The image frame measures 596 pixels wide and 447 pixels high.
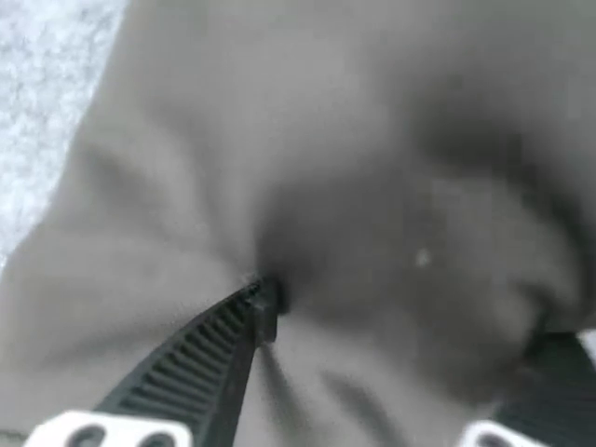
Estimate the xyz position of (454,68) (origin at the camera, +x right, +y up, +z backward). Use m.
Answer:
(0.032, 0.034, -0.091)

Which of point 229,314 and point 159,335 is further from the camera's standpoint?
point 159,335

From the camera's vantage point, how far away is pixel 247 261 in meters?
0.122

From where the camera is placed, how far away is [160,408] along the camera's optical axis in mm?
81

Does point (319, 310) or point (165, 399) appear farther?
point (319, 310)

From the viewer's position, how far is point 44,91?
0.119m

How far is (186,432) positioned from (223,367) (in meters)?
0.021

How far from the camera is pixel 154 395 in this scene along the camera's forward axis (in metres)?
0.084

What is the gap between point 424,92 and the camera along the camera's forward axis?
3.73 inches

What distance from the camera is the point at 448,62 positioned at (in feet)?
0.299

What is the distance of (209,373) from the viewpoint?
3.60 inches

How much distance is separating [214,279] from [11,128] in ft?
0.245

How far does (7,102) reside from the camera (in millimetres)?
122

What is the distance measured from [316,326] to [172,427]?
53 mm

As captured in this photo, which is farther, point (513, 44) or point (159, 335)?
point (159, 335)

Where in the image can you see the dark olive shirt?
(372, 140)

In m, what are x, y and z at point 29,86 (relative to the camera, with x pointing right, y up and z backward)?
(-0.079, 0.039, -0.119)
